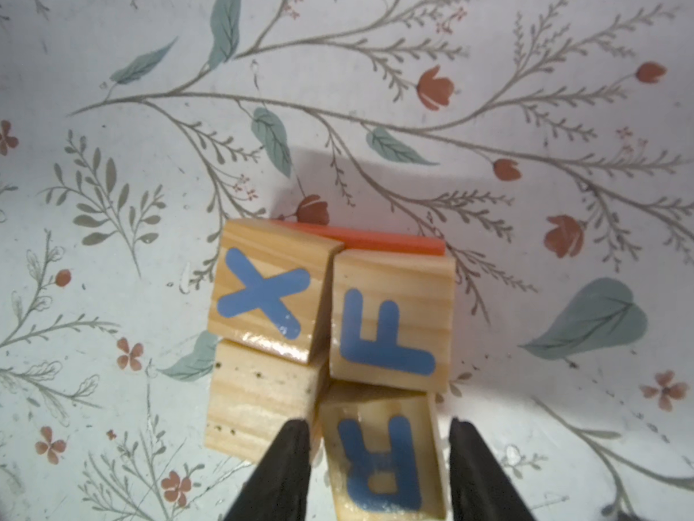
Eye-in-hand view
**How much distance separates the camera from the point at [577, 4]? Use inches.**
Around 3.8 in

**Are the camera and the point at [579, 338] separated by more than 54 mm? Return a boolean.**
True

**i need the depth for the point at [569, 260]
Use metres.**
Around 0.108 m

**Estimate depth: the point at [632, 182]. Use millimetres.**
Around 100 mm

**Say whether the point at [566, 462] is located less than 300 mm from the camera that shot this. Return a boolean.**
True

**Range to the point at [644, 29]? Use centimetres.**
Around 9.4 cm

